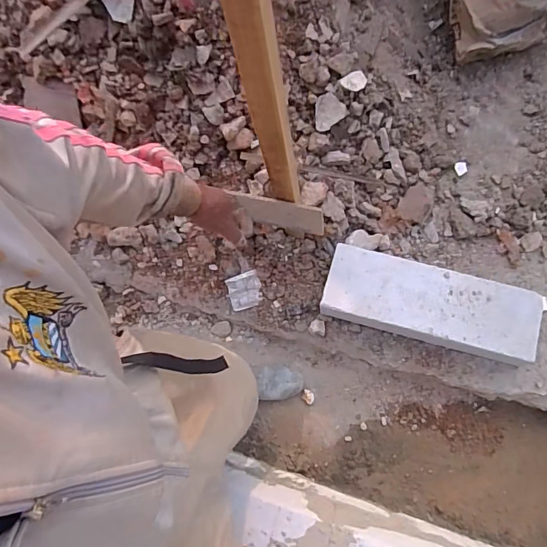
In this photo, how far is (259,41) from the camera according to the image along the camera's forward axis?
0.64 m

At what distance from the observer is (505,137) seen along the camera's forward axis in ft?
4.80

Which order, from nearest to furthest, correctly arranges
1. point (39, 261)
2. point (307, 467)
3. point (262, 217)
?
point (39, 261), point (262, 217), point (307, 467)

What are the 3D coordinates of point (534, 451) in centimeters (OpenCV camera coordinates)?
(80.2, 54.6, 121.7)

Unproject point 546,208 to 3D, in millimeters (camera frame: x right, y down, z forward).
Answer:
(886, -208, 1321)

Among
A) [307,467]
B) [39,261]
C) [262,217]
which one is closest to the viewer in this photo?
[39,261]

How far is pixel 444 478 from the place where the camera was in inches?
48.45

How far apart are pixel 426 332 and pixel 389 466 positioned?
44.3 cm

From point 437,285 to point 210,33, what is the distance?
914 mm

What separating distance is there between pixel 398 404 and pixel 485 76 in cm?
123.4

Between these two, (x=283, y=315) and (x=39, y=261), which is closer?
(x=39, y=261)

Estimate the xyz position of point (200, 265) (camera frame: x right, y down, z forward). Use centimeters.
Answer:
(-22.5, -2.1, 142.8)

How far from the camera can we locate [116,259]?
1.50 m

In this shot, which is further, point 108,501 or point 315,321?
point 315,321

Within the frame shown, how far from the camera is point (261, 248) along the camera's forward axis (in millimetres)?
1309

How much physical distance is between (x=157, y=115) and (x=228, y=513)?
1079 millimetres

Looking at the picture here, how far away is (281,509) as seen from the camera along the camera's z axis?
2.907 ft

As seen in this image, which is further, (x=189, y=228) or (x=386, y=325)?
(x=189, y=228)

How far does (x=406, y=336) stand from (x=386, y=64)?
35.31 inches

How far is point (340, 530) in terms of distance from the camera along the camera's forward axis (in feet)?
2.85

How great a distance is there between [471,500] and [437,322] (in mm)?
539

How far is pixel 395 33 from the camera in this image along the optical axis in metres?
1.49

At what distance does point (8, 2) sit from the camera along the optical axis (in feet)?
4.46
